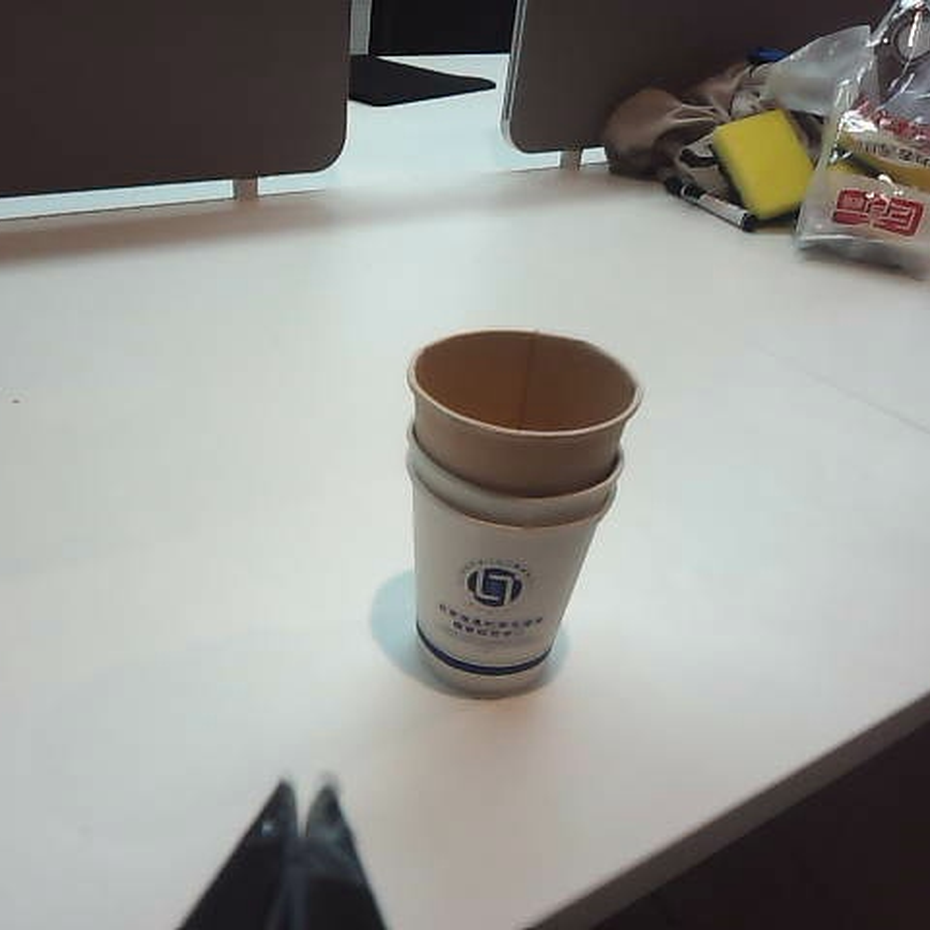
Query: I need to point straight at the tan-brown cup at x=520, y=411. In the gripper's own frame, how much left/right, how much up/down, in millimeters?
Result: Right by 56 millimeters / down by 61 millimeters.
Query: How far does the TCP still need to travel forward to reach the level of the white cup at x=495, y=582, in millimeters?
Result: Around 175 millimeters.
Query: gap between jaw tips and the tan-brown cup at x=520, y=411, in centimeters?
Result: Around 24.6 centimeters.
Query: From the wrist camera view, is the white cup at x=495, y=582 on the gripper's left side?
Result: No.
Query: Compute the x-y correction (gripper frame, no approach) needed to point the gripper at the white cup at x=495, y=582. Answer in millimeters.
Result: Right by 43 millimeters / down by 97 millimeters.
